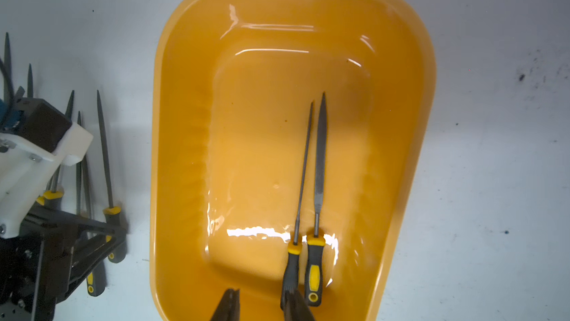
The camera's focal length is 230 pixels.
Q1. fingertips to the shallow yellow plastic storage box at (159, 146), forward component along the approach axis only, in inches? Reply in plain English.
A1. Ignoring sideways offset, the shallow yellow plastic storage box at (159, 146) is ahead of the fingertips along the approach axis by 3.7 in.

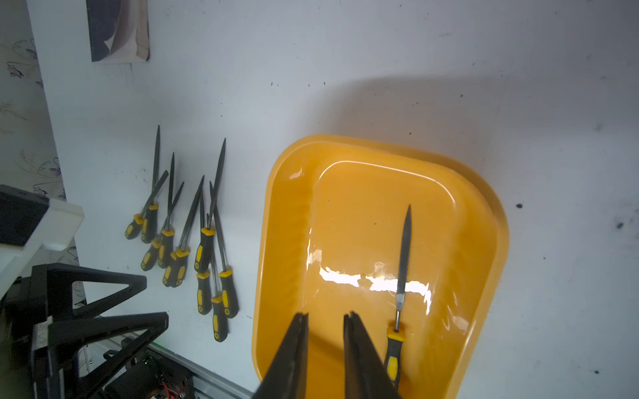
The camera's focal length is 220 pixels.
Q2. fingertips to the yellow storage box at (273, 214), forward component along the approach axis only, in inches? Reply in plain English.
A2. Ignoring sideways offset, the yellow storage box is ahead of the fingertips along the approach axis by 4.1 in.

